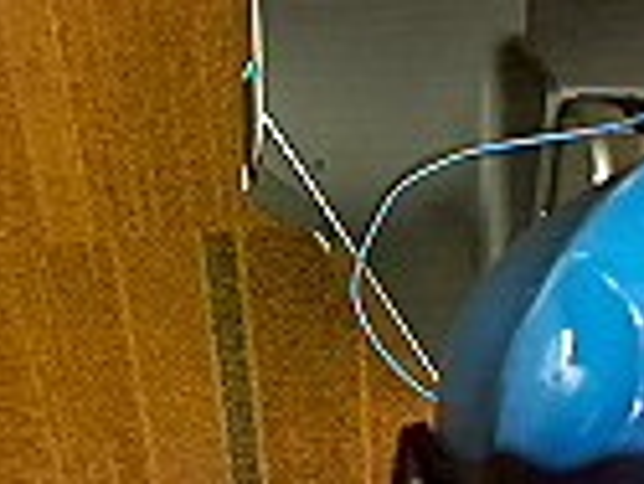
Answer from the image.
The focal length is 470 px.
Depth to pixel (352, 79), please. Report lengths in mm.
392 millimetres.
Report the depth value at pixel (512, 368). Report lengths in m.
0.104 metres.
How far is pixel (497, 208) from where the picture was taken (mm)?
394 millimetres.
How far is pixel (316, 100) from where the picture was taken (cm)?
39.0 centimetres.
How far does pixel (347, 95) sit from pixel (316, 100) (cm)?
2.7 centimetres.
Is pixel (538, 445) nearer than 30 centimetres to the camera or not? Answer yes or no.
Yes.
